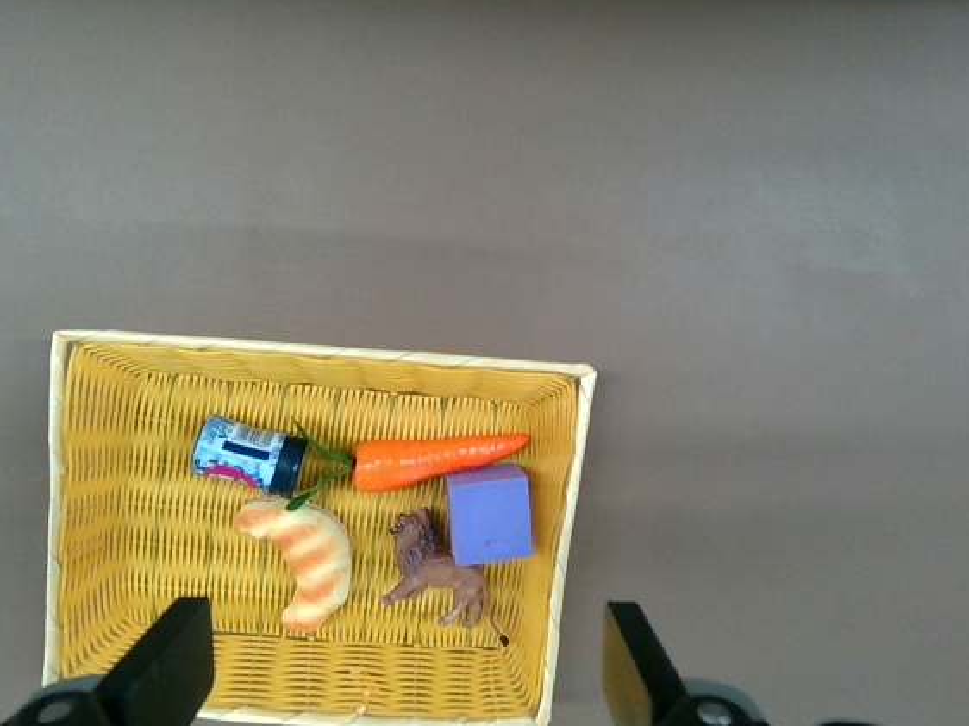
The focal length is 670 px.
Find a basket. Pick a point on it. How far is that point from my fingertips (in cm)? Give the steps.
Where the fingertips would meet: pixel (415, 616), depth ≈ 16.4 cm
Basket: pixel (142, 535), depth ≈ 54.6 cm
Forward = object depth - fingertip depth = 54.6 - 16.4 = 38.2 cm
Right of the fingertips ≈ -25.0 cm
Down from the fingertips ≈ 7.4 cm
Total distance = sqrt(forward^2 + right^2 + down^2) = sqrt(38.2^2 + (-25.0)^2 + 7.4^2) = 46.2 cm
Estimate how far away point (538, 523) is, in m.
0.522
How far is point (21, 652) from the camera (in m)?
0.550
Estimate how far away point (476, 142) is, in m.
0.531
